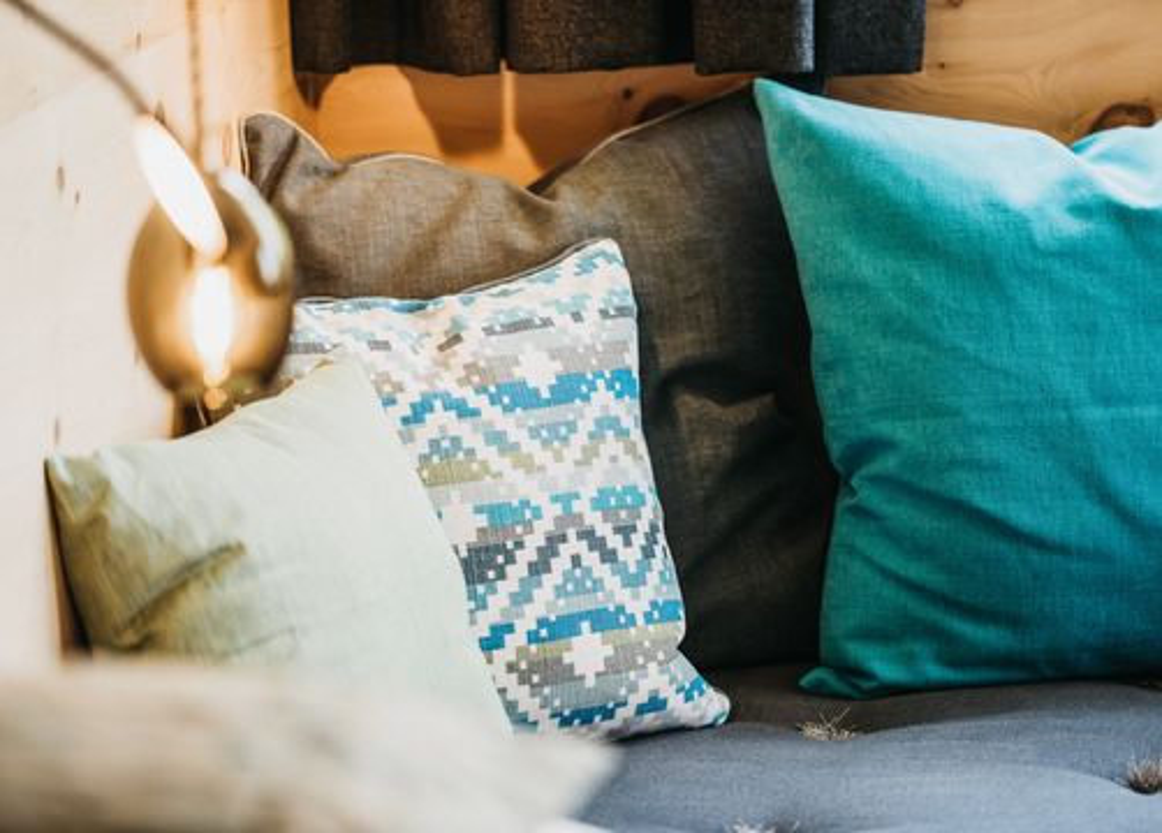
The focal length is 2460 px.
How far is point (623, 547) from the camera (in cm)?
203.5
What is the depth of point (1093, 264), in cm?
208.9
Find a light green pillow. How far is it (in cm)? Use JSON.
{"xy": [276, 549], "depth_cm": 174.4}
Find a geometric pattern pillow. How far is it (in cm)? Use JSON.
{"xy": [540, 482], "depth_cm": 201.5}
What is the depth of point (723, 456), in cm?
218.1
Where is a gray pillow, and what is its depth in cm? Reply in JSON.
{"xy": [686, 327], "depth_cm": 219.9}
